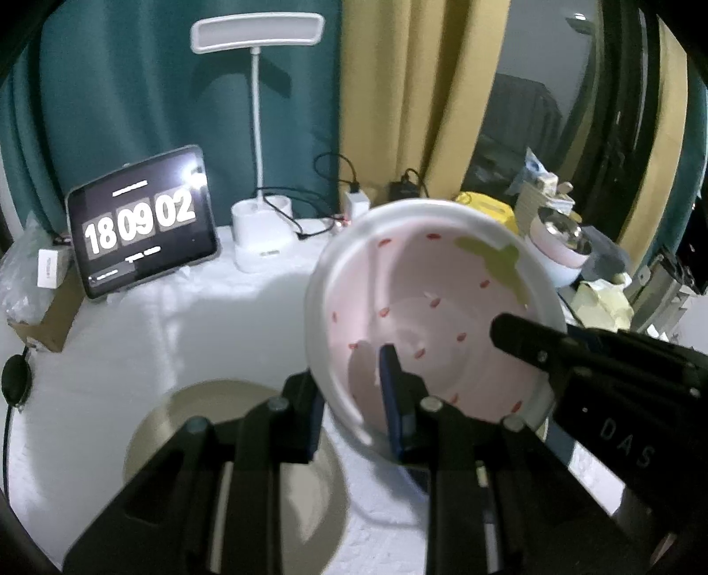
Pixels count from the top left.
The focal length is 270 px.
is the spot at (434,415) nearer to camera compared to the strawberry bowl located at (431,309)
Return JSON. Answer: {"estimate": true}
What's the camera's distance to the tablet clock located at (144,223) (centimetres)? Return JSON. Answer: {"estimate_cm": 30.3}
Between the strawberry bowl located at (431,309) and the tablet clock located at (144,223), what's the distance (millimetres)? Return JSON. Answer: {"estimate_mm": 395}
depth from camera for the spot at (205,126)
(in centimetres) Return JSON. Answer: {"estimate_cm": 30.4}
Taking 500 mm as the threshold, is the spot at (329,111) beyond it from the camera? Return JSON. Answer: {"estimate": false}
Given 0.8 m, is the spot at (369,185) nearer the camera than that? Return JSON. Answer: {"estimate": true}
